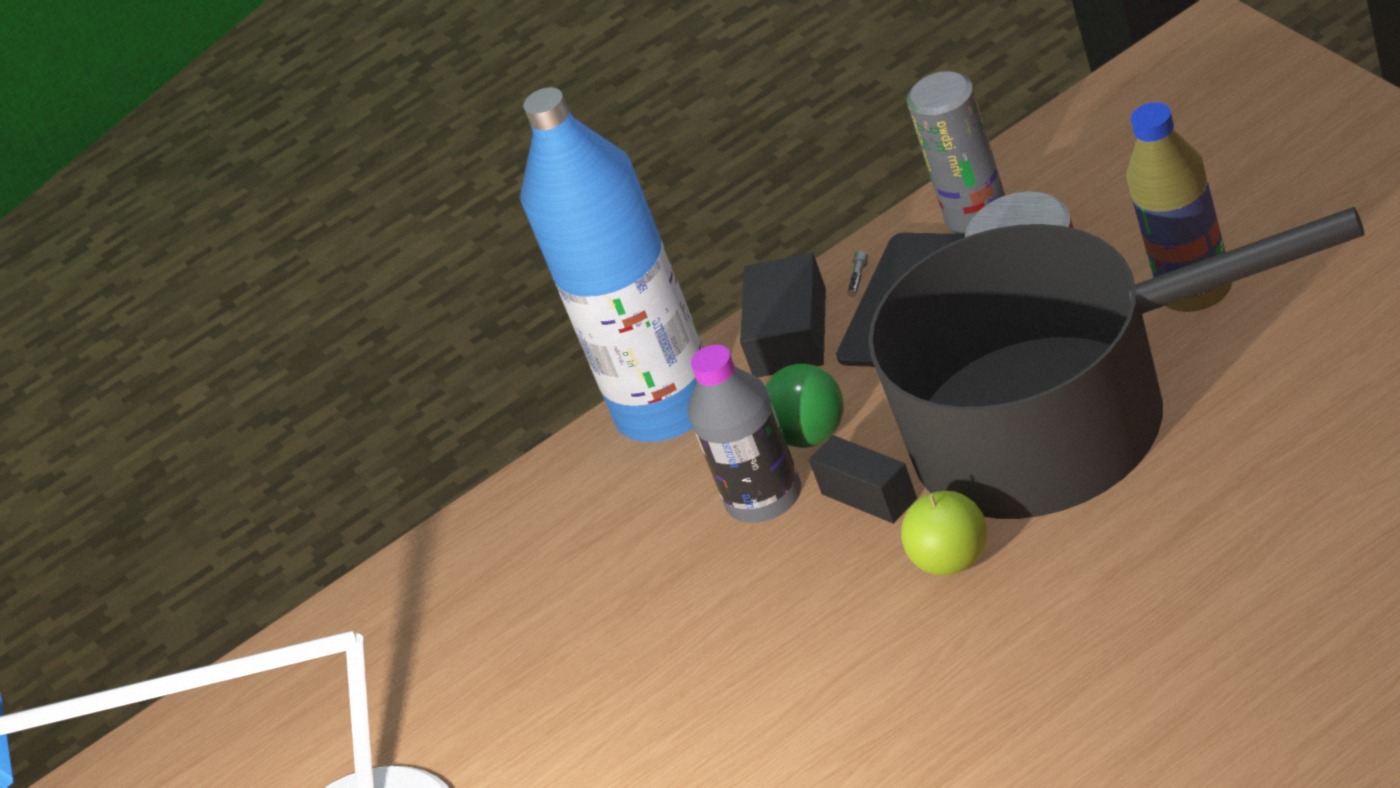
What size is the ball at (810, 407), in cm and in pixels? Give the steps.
Actual size ~ 6.2 cm
Endpoints: (794, 365), (823, 441)
Size in pixels = sqrt((823 - 794)**2 + (441 - 365)**2) = 81 px
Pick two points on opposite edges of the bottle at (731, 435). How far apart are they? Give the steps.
Actual size ~ 5.9 cm
Endpoints: (701, 447), (776, 418)
Size in pixels = sqrt((776 - 701)**2 + (447 - 418)**2) = 80 px
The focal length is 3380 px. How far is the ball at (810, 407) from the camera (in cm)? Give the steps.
Distance = focal length * actual size / size in pixels = 3380 * 6.2 / 81 = 258.7 cm
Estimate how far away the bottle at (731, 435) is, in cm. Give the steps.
Distance = focal length * actual size / size in pixels = 3380 * 5.9 / 80 = 249.3 cm
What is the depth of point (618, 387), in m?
2.624
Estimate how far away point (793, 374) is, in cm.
256.6
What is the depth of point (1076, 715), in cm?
231.7
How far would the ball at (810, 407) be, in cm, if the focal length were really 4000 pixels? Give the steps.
Distance = focal length * actual size / size in pixels = 4000 * 6.2 / 81 = 306.2 cm
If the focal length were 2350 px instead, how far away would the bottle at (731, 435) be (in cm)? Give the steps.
Distance = focal length * actual size / size in pixels = 2350 * 5.9 / 80 = 173.3 cm
